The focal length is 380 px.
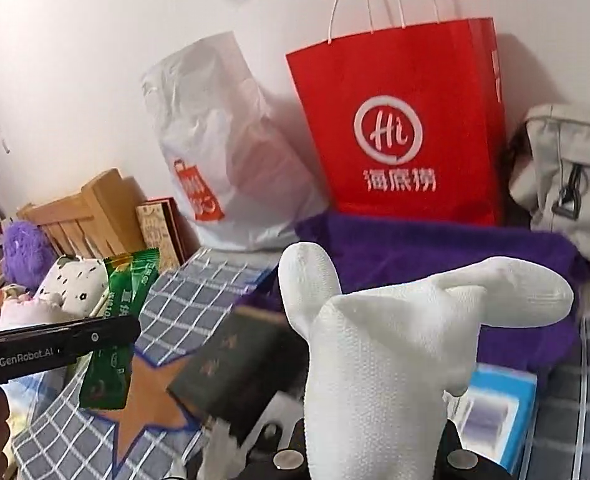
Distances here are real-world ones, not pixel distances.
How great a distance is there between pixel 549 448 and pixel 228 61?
21.28 inches

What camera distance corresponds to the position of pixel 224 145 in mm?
487

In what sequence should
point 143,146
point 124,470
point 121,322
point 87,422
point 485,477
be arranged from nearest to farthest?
point 485,477
point 121,322
point 124,470
point 87,422
point 143,146

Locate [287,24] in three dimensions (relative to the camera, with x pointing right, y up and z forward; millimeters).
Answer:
(-29, 343, 547)

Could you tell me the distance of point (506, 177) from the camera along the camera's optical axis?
425mm

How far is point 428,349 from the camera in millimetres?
82

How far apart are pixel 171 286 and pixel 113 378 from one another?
39.2cm

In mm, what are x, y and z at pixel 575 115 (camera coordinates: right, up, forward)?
(278, 141, 304)

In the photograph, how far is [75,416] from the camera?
0.425 meters

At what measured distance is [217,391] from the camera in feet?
1.009

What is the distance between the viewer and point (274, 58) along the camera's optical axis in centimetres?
59.5

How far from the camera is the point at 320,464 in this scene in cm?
6.8

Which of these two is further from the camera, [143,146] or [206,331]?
[143,146]

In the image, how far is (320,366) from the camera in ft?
0.268

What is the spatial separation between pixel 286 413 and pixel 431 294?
0.806ft

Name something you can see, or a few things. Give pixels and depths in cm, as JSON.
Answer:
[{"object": "matt knitted glove", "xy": [386, 362], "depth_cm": 7.6}]

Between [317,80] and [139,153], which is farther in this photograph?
[139,153]

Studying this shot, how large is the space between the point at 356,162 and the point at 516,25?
0.924 ft
